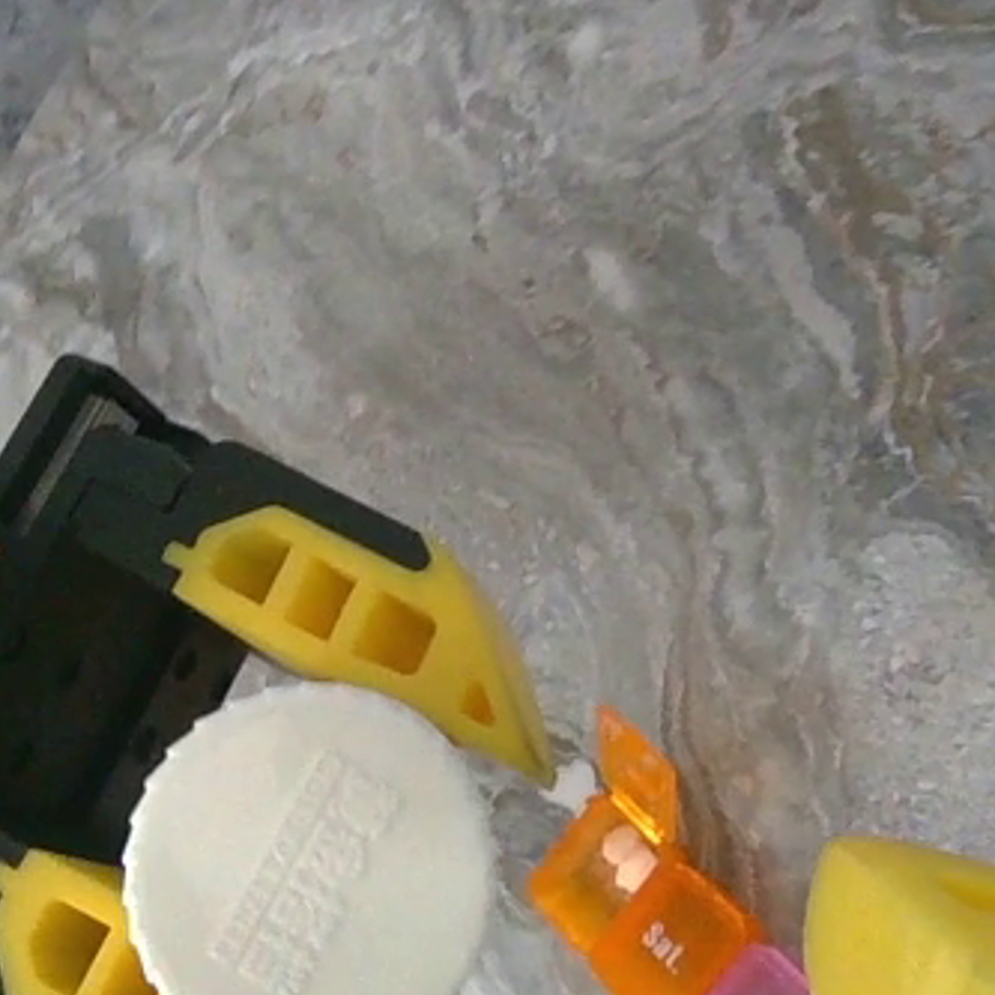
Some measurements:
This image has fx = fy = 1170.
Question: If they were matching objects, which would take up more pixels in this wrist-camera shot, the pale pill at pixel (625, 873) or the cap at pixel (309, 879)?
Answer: the cap

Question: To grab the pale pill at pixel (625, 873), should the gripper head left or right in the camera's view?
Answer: right

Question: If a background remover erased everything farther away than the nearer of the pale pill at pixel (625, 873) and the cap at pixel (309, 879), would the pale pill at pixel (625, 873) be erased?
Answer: yes

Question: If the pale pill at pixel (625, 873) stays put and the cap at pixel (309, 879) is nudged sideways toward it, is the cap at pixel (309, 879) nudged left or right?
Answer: right

